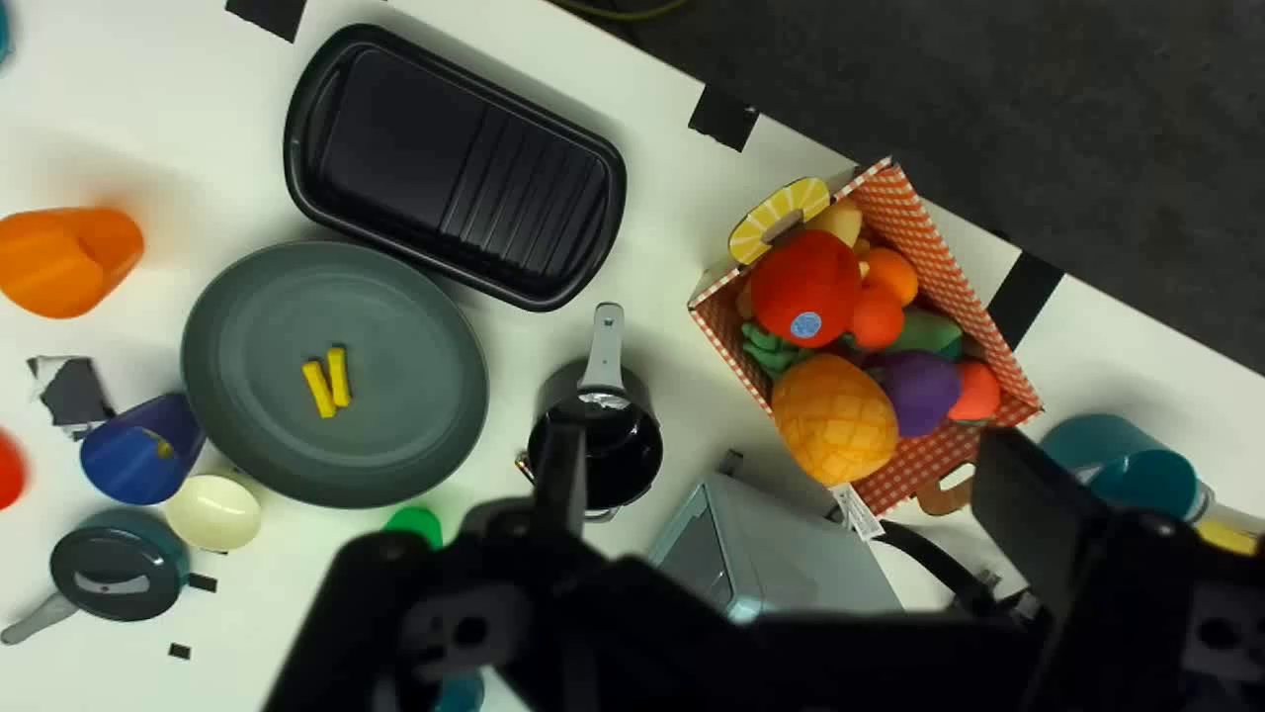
The cream bowl width? Answer in a sentence.
The real width of the cream bowl is roughly 3.3 in.
What distance separates the black ridged tray @ (455, 168) from the dark blue cup @ (138, 461)? Reply in plain English.
Straight-line distance, the black ridged tray to the dark blue cup: 13.7 in.
Estimate the distance from the camera to the dark blue cup. Answer in a sentence.
The dark blue cup is at a depth of 23.0 in.
